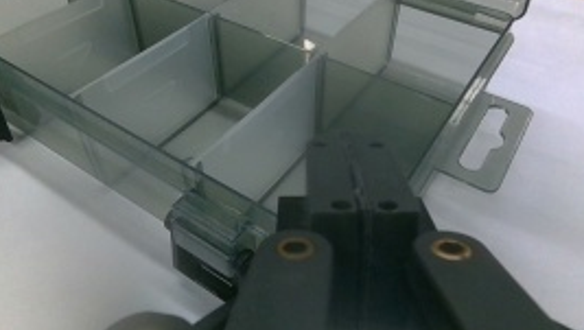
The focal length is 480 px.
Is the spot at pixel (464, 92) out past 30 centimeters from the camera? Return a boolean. false
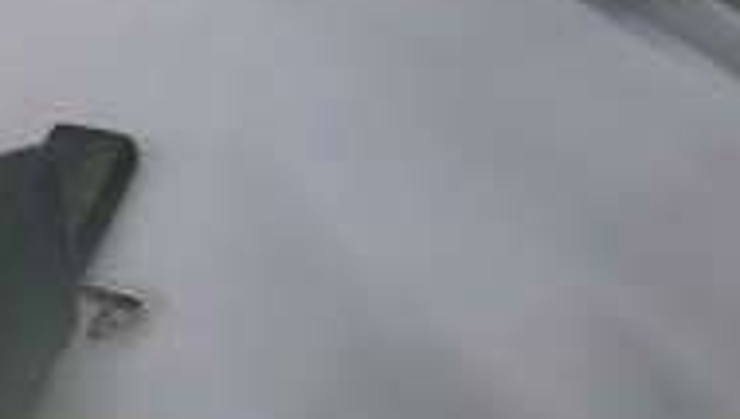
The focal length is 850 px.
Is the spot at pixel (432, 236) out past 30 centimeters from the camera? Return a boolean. false
